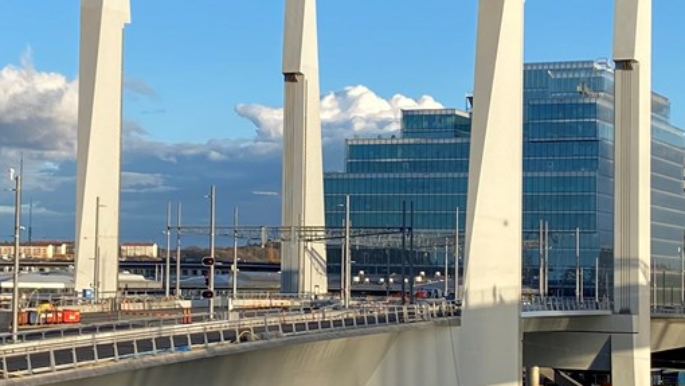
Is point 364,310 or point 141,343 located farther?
point 364,310

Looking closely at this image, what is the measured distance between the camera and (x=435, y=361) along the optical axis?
66635 mm

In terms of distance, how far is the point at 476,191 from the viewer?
6418 cm

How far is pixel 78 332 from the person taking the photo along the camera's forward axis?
53.0 metres

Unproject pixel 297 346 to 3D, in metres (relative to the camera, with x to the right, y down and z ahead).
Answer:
(-1.71, 5.81, 58.49)

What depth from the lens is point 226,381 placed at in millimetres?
54922

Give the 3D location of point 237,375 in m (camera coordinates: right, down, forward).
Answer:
(-3.81, 6.61, 55.63)

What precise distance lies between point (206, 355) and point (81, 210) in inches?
599

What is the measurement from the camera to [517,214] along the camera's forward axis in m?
65.0

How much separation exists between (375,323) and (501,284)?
18.2 feet

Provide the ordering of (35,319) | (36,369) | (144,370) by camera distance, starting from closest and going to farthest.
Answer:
(36,369), (144,370), (35,319)

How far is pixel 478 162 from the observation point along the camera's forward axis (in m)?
64.4

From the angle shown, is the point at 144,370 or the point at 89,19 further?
the point at 89,19

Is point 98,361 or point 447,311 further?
point 447,311

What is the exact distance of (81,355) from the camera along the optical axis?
48.9m

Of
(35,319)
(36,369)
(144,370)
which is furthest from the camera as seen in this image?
(35,319)

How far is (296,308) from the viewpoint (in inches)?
3062

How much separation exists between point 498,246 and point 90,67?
18555 millimetres

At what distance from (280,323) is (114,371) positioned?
13.5 meters

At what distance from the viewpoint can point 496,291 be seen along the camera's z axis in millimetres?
64645

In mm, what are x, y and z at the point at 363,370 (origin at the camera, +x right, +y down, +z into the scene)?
(870, 7443, 64845)

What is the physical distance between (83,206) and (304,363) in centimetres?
1159

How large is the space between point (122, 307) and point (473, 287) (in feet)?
58.7
